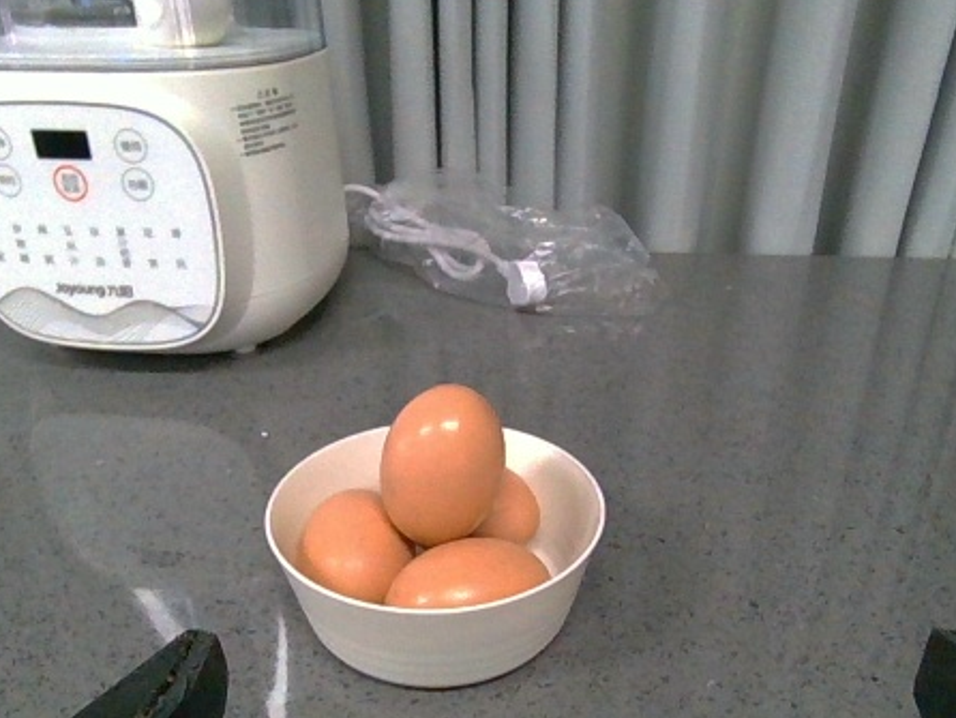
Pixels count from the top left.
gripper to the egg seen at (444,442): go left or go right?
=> Left
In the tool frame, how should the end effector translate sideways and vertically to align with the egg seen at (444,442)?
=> Left 2.2 cm; down 6.5 cm
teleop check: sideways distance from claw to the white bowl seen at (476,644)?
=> Left 1.1 cm
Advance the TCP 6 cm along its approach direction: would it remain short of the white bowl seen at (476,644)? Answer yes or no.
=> Yes
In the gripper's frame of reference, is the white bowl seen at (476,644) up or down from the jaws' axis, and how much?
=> Down 11.5 cm
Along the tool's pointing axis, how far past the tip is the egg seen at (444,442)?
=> Approx. 17.1 cm
